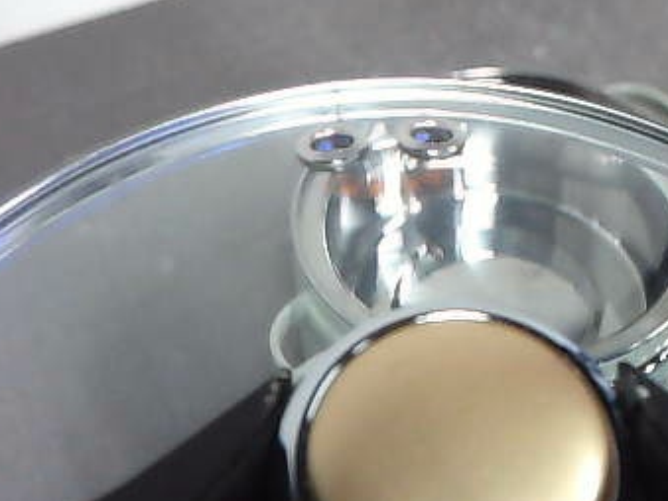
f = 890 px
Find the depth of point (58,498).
about 21.3 in

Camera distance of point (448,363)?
about 4.3 in

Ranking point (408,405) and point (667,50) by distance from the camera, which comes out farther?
point (667,50)

